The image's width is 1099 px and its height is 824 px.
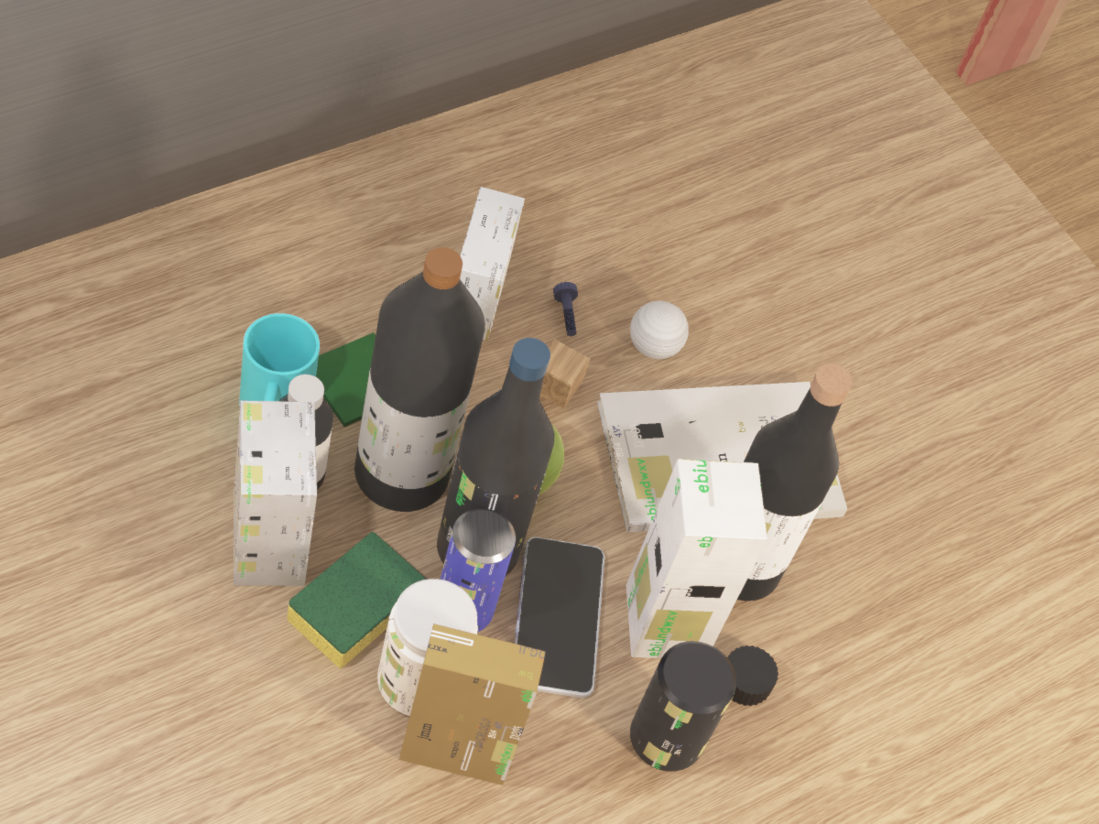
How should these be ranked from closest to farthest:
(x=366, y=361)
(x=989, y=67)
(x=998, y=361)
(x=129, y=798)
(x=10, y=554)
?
(x=129, y=798) < (x=10, y=554) < (x=366, y=361) < (x=998, y=361) < (x=989, y=67)

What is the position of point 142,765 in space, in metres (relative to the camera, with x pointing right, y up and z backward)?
(-0.333, -0.290, -1.626)

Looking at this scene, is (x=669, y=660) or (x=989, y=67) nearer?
(x=669, y=660)

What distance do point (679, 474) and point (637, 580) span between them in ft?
0.549

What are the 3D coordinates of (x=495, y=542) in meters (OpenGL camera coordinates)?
(-0.044, -0.108, -1.644)

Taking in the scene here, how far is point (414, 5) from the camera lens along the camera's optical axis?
79.06 inches

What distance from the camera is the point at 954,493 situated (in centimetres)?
191.8

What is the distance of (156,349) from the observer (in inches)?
73.09

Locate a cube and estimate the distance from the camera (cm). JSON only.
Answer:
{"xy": [563, 374], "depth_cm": 187.0}

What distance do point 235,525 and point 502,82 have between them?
0.709 meters

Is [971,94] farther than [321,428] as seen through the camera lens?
Yes

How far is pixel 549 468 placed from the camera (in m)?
1.786

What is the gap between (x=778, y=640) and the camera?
5.883 ft

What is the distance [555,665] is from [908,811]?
331 mm

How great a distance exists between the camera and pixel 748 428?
1902 mm

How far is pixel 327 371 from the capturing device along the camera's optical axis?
1866 millimetres

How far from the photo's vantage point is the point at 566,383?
1.866 m

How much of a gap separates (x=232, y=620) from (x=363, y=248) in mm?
433

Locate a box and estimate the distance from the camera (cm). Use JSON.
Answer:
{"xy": [274, 493], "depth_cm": 161.2}
